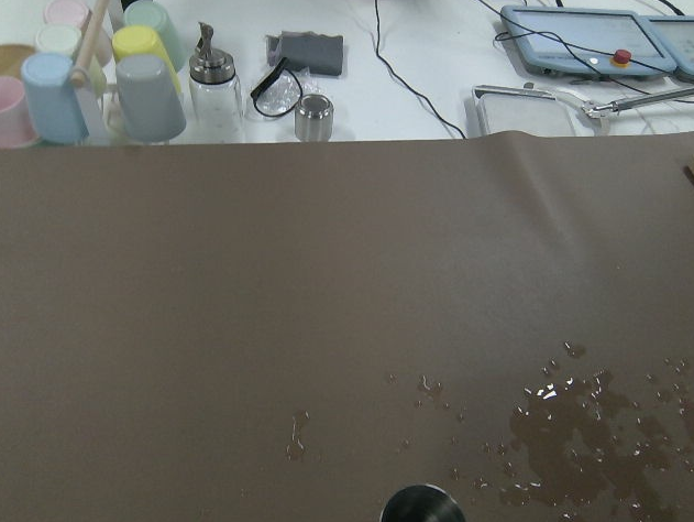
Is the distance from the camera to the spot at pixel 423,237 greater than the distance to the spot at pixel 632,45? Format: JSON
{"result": false}

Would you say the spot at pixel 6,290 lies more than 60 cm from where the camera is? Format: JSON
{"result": false}

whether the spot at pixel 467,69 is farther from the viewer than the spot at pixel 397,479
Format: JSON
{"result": true}

